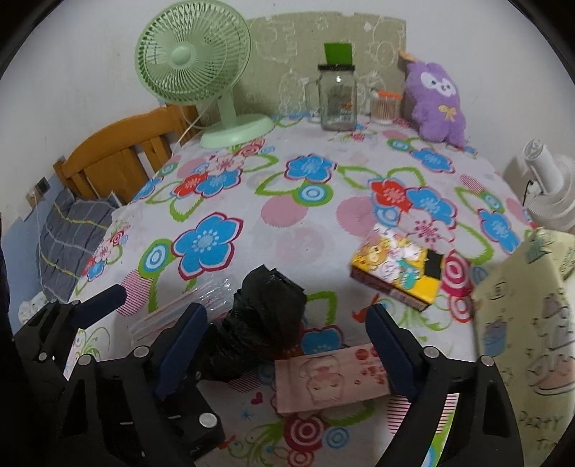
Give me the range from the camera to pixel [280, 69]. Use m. 0.408 meters
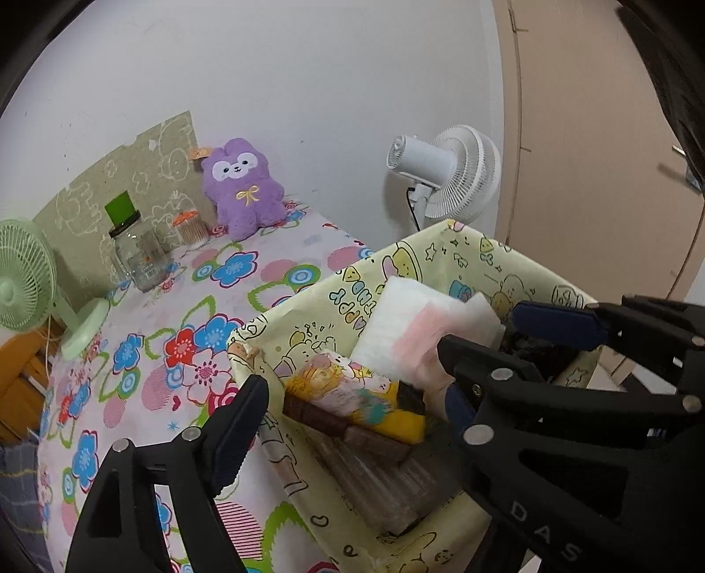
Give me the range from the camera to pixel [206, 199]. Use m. 0.500 meters
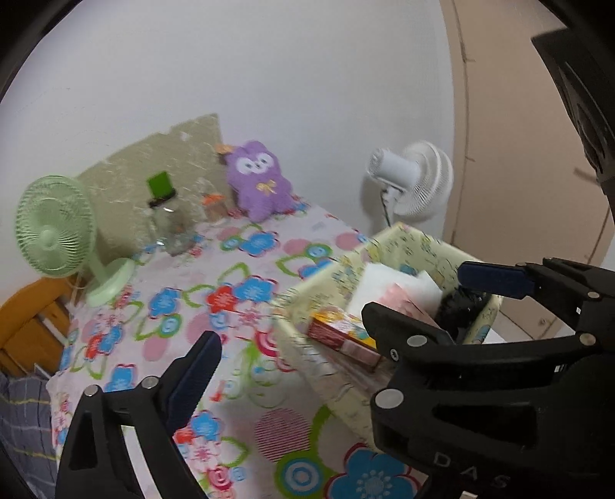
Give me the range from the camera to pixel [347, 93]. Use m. 0.606 meters
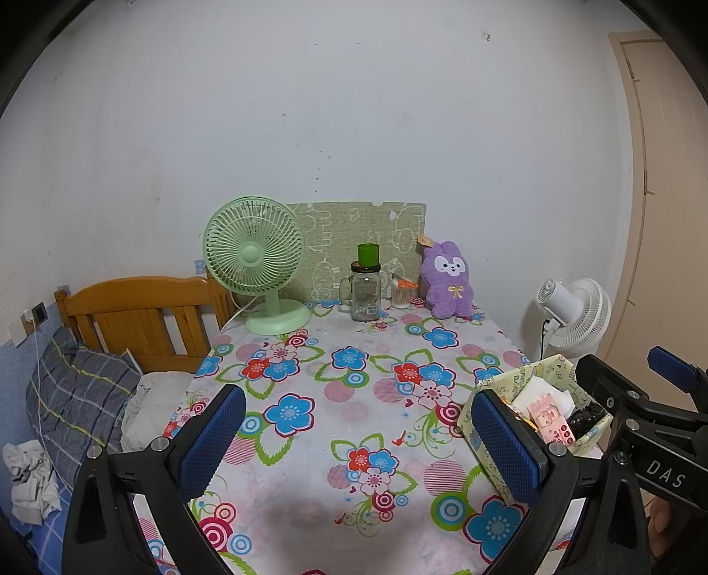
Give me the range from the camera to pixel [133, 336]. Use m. 0.748 meters
